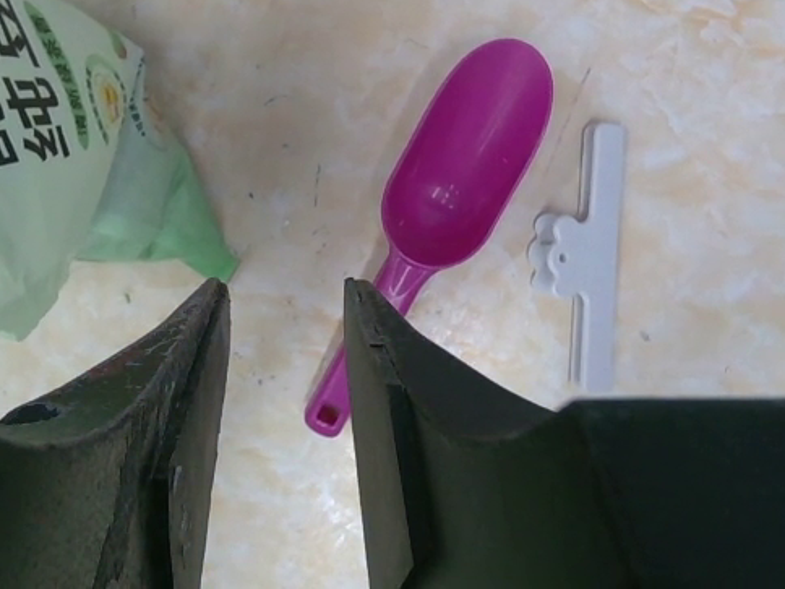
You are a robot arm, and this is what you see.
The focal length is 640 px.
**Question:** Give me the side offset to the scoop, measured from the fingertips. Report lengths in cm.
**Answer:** right by 8.8

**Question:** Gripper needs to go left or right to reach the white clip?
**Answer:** right

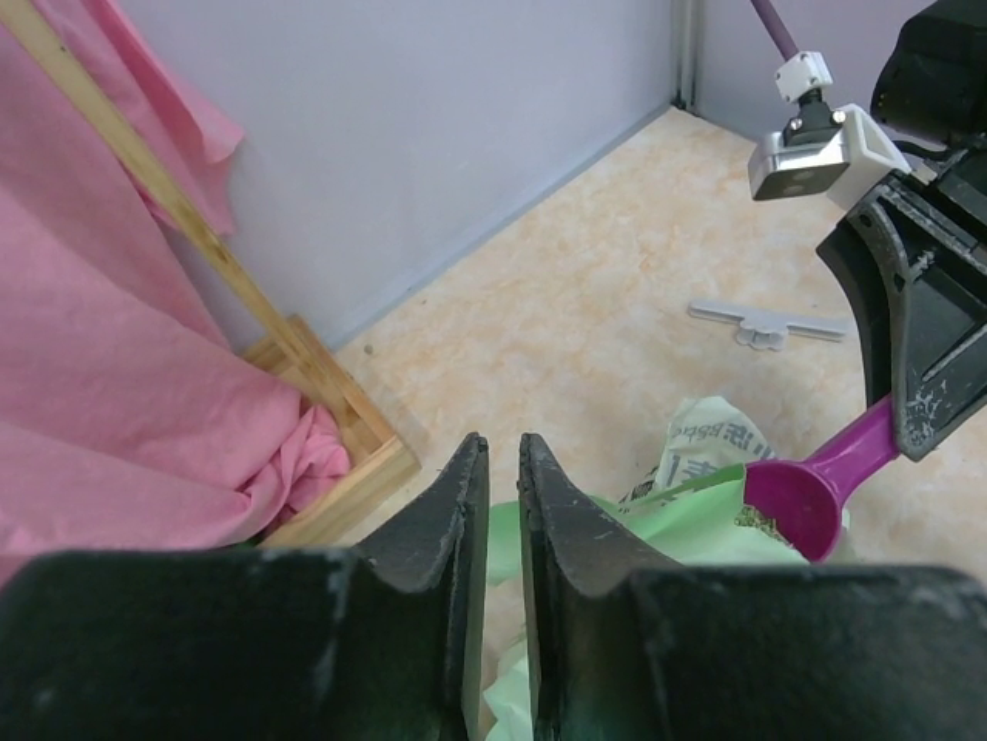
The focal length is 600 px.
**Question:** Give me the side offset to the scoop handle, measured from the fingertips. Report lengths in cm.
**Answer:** right by 16.8

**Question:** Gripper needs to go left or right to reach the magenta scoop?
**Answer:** right

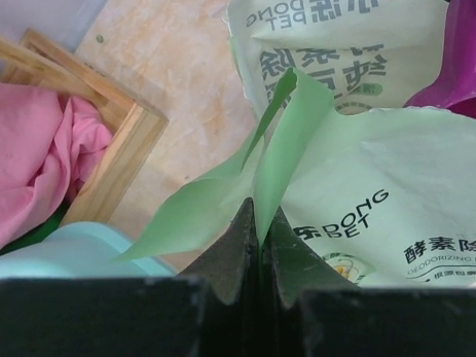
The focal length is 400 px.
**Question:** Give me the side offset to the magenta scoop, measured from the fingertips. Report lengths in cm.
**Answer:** right by 8.2

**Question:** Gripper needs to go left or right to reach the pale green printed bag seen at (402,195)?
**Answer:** right

